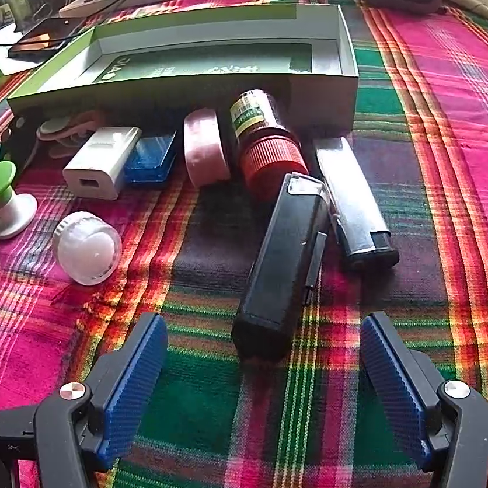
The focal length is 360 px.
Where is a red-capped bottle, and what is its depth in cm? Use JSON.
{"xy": [263, 139], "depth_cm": 15.4}
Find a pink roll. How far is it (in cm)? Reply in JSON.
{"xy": [206, 148], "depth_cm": 16.4}
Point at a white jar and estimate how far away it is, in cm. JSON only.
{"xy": [88, 247], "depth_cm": 13.2}
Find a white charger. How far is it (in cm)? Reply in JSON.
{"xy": [103, 168], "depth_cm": 16.4}
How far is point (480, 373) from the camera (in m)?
0.11
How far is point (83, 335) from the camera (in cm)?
12.8
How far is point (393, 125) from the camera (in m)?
0.20
